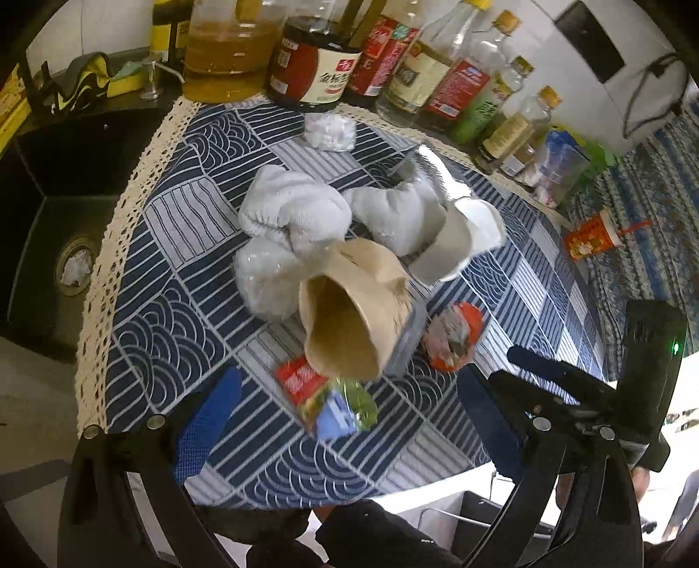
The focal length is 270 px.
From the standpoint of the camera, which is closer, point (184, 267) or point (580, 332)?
point (184, 267)

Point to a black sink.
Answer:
(66, 197)

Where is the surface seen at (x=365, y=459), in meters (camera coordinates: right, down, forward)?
(0.012, 0.132, 0.182)

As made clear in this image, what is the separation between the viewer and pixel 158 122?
202 mm

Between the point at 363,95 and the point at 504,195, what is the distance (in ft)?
0.933

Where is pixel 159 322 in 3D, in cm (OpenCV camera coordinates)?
(-13.9, 2.2, 15.9)

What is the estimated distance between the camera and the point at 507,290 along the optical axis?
12.13 inches

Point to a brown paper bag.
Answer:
[345,315]

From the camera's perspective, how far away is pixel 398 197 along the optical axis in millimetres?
216

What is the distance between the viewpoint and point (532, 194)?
0.444 meters

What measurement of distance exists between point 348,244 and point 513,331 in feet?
0.809

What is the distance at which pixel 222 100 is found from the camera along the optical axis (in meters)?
0.238

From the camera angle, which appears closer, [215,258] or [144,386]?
[144,386]

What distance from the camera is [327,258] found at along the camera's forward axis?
0.139 m

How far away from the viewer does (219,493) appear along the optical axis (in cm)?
13.5

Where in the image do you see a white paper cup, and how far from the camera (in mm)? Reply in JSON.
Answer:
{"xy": [459, 245], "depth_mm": 201}

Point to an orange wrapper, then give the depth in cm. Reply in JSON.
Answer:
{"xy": [452, 337], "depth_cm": 20.2}

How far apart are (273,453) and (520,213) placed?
0.493m

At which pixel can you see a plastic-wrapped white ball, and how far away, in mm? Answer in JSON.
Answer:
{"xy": [330, 131], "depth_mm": 241}

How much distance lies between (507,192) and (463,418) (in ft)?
1.272

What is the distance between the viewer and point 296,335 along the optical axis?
0.197m

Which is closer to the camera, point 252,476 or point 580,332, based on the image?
point 252,476
